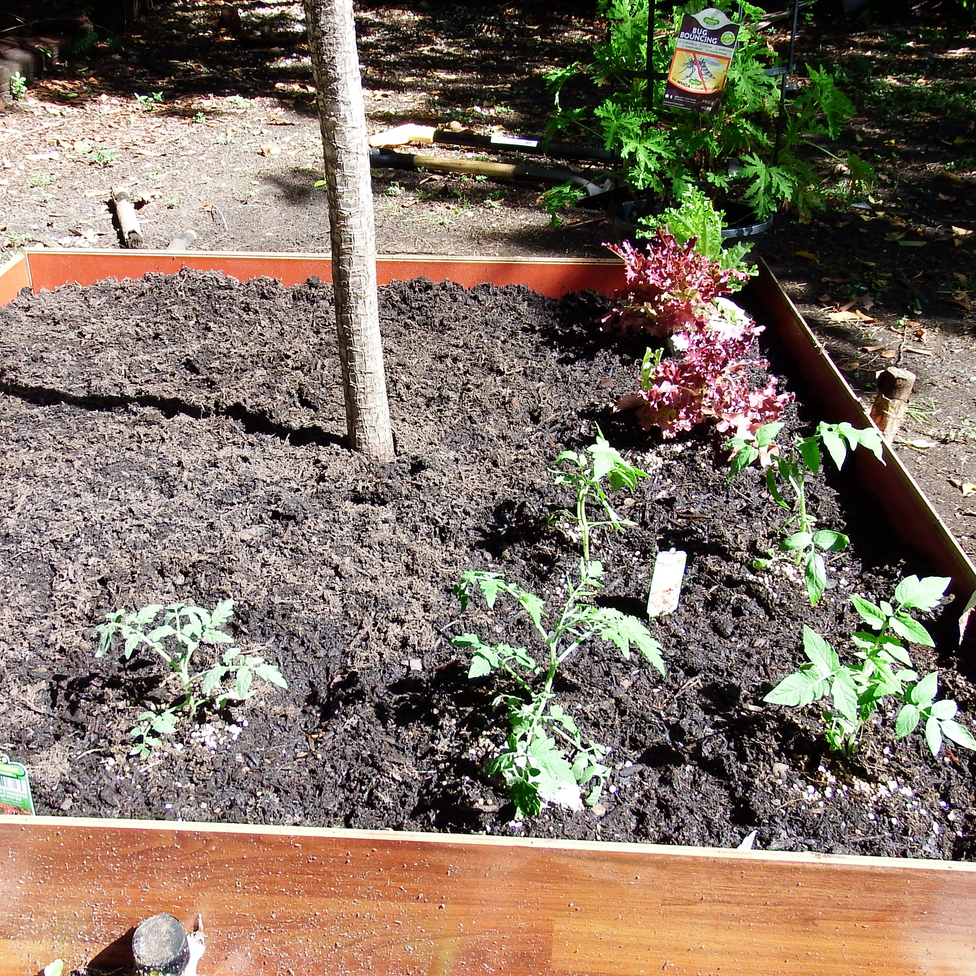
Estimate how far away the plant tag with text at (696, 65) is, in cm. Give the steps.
Endpoints: (715, 8), (688, 109)
Actual size ≈ 37.7 cm
Size in the image = √((715 - 688)² + (109 - 8)²) = 105 px
Focal length ≈ 980 px
Depth = focal length · actual size / size in the image = 980 · 37.7 / 105 = 351.9 cm
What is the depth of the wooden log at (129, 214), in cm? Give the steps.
Endpoints: (118, 187), (134, 248)
Actual size ≈ 28.8 cm
Size in the image = √((134 - 118)² + (248 - 187)²) = 63 px
Depth = focal length · actual size / size in the image = 980 · 28.8 / 63 = 448.0 cm
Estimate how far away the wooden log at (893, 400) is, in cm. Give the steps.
Endpoints: (906, 369), (884, 438)
Actual size ≈ 20.9 cm
Size in the image = √((906 - 884)² + (438 - 369)²) = 72 px
Depth = focal length · actual size / size in the image = 980 · 20.9 / 72 = 284.5 cm
